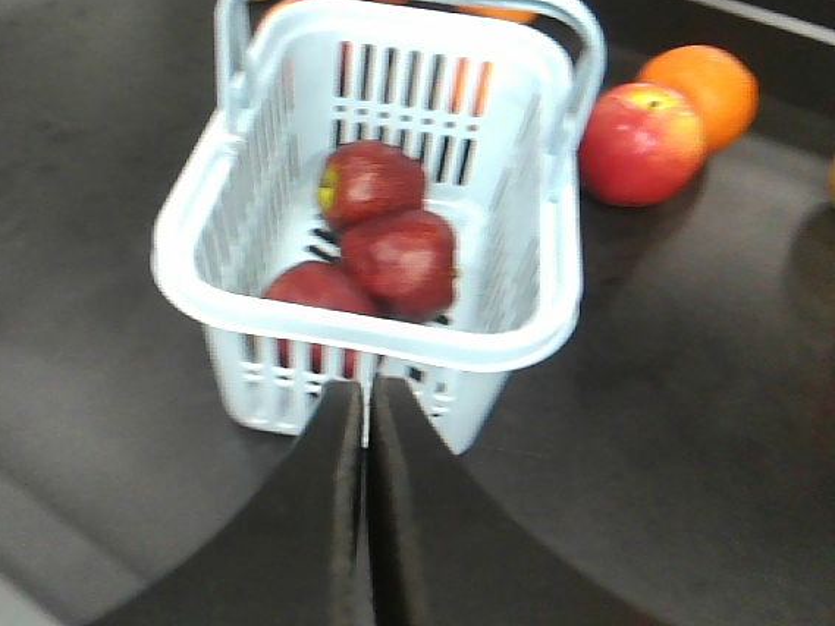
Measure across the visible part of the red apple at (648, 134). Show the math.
True size ≈ 9.1 cm
Edges: (625, 204), (663, 89)
Apparent size = sqrt((663 - 625)^2 + (204 - 89)^2) = 121 px
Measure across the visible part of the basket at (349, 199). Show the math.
True size ≈ 19.8 cm
Edges: (179, 176), (578, 231)
Apparent size = sqrt((578 - 179)^2 + (231 - 176)^2) = 403 px
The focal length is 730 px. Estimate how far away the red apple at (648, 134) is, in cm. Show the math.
Distance from the camera = focal length * true size / apparent size = 730 * 9.1 / 121 = 54.9 cm
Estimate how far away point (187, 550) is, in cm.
38.7
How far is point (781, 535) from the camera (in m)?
0.42
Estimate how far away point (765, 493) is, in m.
0.43
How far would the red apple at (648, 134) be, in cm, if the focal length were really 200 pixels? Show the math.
Distance from the camera = focal length * true size / apparent size = 200 * 9.1 / 121 = 15.0 cm
